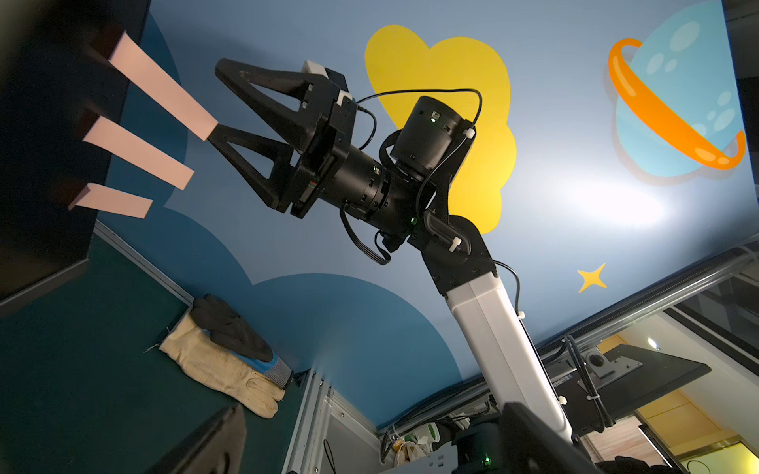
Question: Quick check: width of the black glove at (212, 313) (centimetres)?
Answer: The physical width of the black glove at (212, 313) comes out to 7.2 cm.

